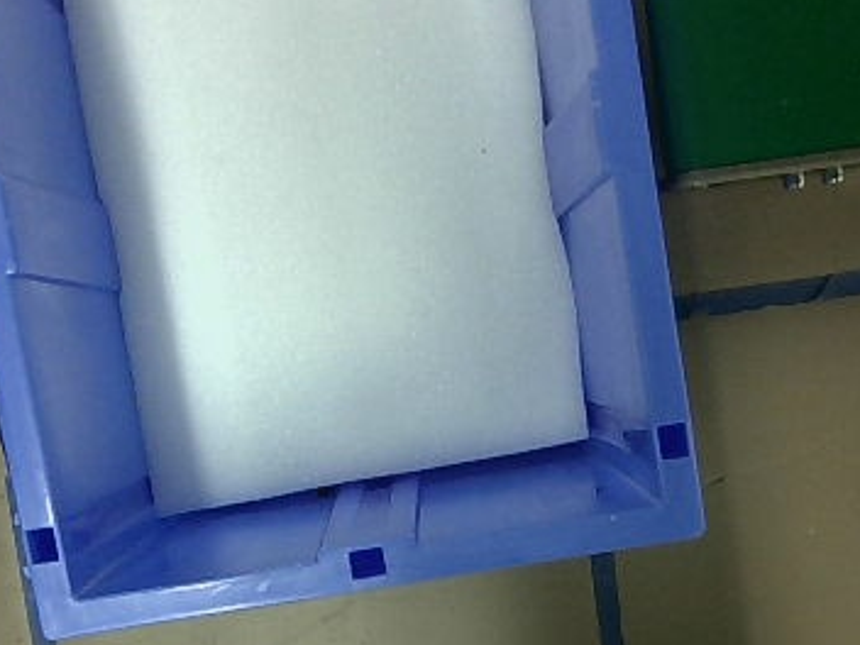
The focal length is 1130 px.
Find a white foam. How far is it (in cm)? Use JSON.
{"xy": [306, 47], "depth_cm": 44.0}
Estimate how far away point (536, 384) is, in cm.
45.9
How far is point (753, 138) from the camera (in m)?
0.411
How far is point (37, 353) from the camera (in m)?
0.378
